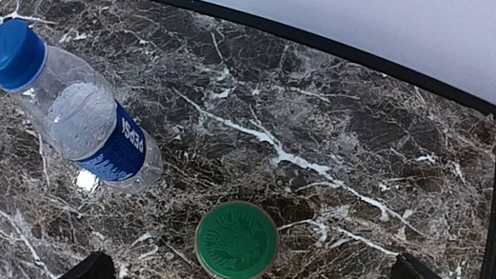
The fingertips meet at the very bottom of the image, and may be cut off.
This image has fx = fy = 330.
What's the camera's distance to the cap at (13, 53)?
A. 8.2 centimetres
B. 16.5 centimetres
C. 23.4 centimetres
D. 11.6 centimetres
D
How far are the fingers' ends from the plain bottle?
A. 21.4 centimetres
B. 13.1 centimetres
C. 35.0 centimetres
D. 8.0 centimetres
B
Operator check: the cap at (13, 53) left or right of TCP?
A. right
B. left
B
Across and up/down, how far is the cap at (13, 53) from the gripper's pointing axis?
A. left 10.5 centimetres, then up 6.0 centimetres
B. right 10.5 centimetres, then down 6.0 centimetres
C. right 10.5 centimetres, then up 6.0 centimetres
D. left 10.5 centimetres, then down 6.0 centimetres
A
